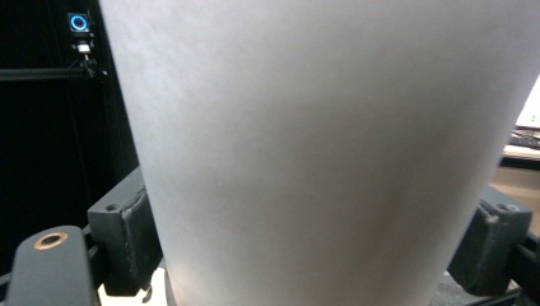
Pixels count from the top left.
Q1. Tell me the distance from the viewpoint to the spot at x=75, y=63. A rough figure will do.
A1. 1.2 meters

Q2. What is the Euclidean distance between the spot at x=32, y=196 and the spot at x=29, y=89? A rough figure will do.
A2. 0.4 meters

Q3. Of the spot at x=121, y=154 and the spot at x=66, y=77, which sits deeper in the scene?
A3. the spot at x=121, y=154

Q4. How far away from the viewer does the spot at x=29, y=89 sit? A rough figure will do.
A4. 1.1 meters

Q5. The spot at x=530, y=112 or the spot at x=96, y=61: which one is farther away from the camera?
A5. the spot at x=530, y=112

